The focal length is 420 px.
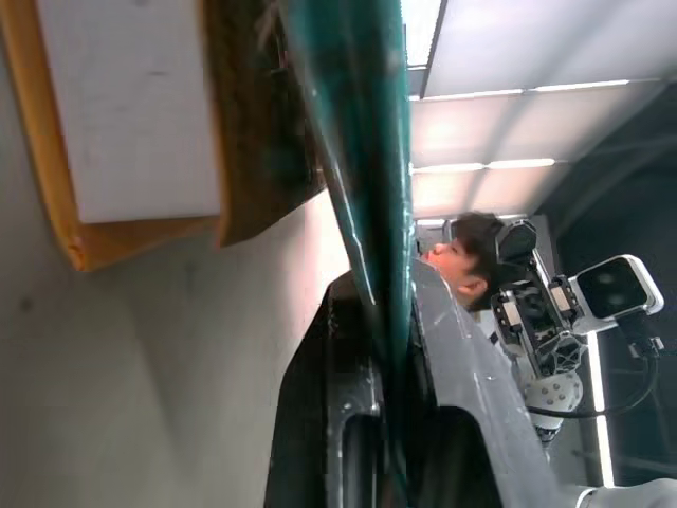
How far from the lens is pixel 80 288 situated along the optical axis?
7.5 cm

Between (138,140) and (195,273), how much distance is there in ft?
0.147

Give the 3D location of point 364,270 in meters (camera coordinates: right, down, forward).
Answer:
(0.004, 0.002, 0.061)

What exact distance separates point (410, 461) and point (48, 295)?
0.065 m

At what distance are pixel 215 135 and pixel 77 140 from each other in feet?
0.078

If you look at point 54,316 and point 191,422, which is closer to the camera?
point 54,316

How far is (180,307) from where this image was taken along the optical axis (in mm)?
104

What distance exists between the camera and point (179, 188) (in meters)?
0.077

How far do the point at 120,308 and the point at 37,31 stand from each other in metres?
0.051

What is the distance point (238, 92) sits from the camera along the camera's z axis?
0.272 ft

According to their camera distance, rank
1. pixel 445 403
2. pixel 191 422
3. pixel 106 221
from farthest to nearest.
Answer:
pixel 191 422, pixel 106 221, pixel 445 403

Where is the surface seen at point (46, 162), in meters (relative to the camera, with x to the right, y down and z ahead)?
(-0.049, -0.016, 0.069)

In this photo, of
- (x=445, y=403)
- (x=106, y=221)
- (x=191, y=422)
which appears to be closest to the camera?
(x=445, y=403)

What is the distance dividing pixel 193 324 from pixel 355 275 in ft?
0.207

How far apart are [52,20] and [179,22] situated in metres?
0.020

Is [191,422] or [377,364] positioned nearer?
[377,364]

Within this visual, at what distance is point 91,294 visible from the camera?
0.078 metres

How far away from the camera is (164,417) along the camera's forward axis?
0.309 ft

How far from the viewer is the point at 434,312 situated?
70 millimetres

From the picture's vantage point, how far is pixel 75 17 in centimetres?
6.9

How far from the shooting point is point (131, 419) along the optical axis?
8.4 centimetres

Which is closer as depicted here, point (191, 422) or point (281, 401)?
point (281, 401)

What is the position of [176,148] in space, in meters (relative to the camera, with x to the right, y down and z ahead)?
(-0.030, -0.020, 0.076)
